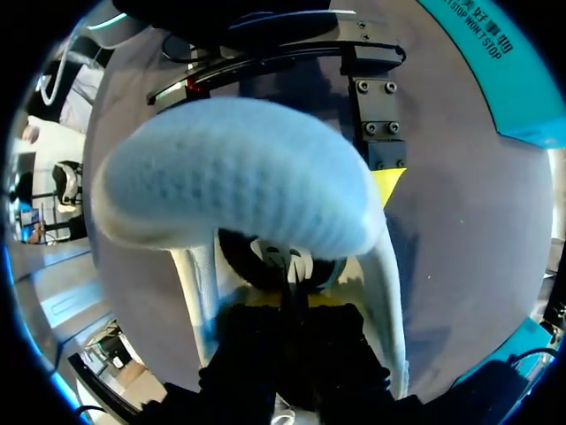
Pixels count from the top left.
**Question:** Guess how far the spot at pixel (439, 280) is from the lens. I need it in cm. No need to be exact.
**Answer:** From the viewpoint of this photo, the spot at pixel (439, 280) is 13 cm away.

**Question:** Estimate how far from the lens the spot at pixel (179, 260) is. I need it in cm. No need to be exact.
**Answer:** The depth at the spot at pixel (179, 260) is 7 cm.

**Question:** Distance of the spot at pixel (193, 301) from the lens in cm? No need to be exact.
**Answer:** Judging by eye, the spot at pixel (193, 301) is 8 cm from the camera.

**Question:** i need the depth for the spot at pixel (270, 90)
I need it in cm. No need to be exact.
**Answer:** Seen from the camera, the spot at pixel (270, 90) lies at a depth of 12 cm.

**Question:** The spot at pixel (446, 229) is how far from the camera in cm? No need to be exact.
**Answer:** Measured from the camera, the spot at pixel (446, 229) is 12 cm away.

